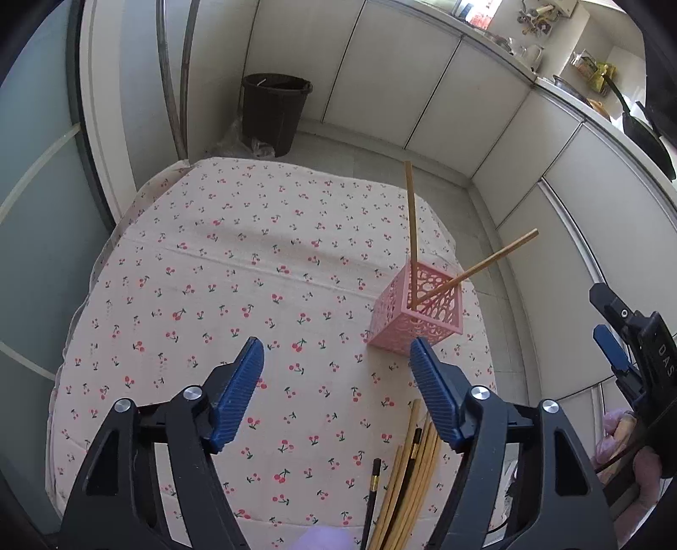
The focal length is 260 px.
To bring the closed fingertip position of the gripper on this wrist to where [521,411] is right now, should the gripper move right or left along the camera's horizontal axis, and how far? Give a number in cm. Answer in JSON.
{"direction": "right", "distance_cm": 6.3}

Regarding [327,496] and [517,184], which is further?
[517,184]

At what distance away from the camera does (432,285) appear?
0.986 ft

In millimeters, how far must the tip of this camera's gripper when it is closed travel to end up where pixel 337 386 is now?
176

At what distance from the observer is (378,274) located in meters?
0.383

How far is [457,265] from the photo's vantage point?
1.491ft

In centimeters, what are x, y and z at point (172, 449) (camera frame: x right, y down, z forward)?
(-4.2, 4.4, 4.5)

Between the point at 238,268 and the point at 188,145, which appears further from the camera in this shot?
the point at 188,145

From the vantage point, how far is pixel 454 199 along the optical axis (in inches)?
45.49

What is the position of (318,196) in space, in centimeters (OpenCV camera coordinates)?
(-3.5, -13.9, 44.0)

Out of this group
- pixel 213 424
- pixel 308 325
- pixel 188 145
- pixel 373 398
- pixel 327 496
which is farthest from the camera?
pixel 188 145

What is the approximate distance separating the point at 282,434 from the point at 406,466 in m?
0.148

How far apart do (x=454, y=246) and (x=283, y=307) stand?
426 millimetres

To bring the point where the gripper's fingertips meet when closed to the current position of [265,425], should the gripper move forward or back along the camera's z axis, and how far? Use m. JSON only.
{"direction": "forward", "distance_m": 0.102}

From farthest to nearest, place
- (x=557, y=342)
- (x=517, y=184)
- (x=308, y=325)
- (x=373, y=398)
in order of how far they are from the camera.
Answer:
1. (x=517, y=184)
2. (x=557, y=342)
3. (x=308, y=325)
4. (x=373, y=398)

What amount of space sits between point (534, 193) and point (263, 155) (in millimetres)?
1000

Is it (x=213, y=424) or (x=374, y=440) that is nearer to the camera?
(x=213, y=424)

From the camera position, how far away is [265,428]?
0.758 feet

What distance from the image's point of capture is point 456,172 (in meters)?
1.168

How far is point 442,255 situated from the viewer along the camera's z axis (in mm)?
450

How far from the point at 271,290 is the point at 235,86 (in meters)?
0.965

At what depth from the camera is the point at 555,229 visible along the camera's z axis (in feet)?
2.088

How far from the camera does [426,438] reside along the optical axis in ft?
0.868

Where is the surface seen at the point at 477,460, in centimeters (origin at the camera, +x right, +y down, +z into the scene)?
(3.3, 4.4, 4.4)

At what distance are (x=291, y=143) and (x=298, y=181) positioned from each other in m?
0.702

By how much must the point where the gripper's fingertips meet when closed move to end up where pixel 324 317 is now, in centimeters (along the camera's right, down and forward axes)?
(-1.7, 1.7, 19.5)

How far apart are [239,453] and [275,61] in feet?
3.936
